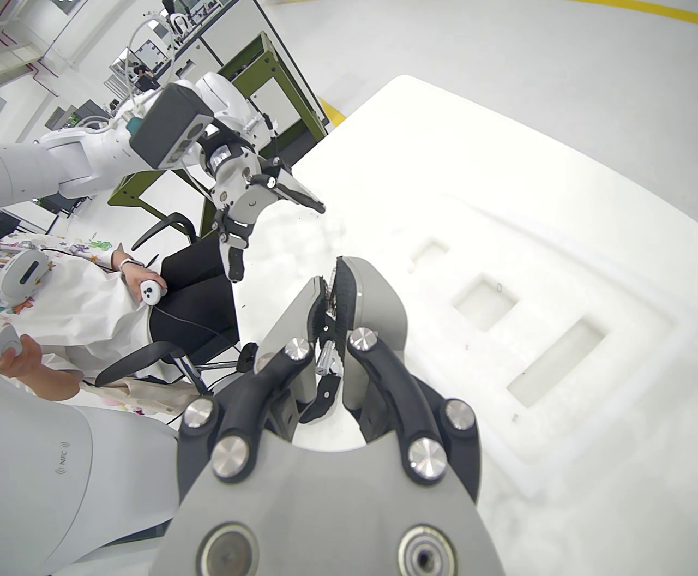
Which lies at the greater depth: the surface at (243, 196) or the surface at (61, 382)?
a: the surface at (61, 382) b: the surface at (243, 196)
a
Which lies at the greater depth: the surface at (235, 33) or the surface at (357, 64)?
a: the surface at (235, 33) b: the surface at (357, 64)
b
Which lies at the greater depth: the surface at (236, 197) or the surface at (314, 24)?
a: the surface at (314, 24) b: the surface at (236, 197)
a
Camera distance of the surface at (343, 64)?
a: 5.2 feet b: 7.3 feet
b
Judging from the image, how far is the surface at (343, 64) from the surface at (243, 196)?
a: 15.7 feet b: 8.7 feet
b
